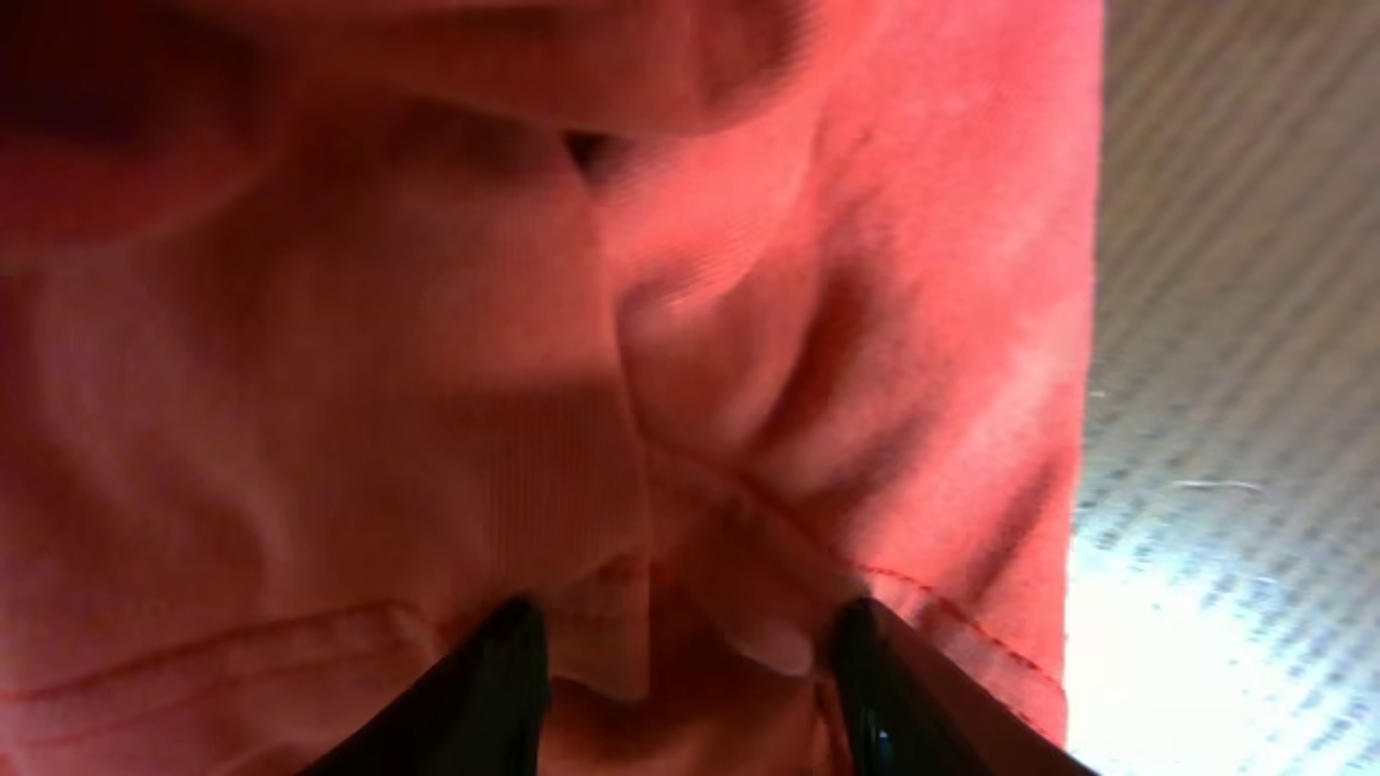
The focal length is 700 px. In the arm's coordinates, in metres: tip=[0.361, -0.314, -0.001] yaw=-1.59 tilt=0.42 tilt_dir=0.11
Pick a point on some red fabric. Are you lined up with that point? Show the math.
Red fabric: at (434, 369)
Going straight down, the gripper lands at: (689, 634)
Offset right in the image ≈ -0.033 m
Offset up in the image ≈ 0.036 m
Image right, in the arm's axes = (cos(yaw), sin(yaw)) = (cos(-1.59), sin(-1.59)) = (-0.019, -1.000)
Image up, in the arm's axes = (-sin(yaw), cos(yaw)) = (1.000, -0.019)
Move = offset right * image right + offset up * image up = -0.033 * (-0.019, -1.000) + 0.036 * (1.000, -0.019) = (0.037, 0.032) m
Goal = tip + move = (0.361, -0.314) + (0.037, 0.032) = (0.398, -0.282) m
Length of the move = sqrt(0.037^2 + 0.032^2) = 0.049 m
Lined up (within 0.02 m)? 0.049 >= 0.02, so no
